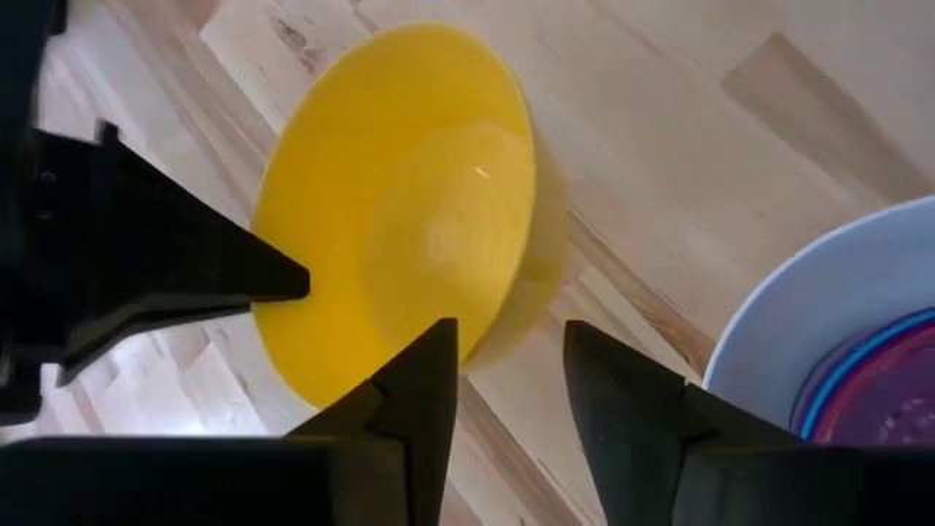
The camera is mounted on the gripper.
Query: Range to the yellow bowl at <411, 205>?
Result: approx. 177 millimeters
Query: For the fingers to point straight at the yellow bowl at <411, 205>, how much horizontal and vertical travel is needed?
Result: left by 33 millimeters / up by 17 millimeters
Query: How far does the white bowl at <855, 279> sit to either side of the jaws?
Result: right by 121 millimeters
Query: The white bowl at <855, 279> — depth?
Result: approx. 160 millimeters
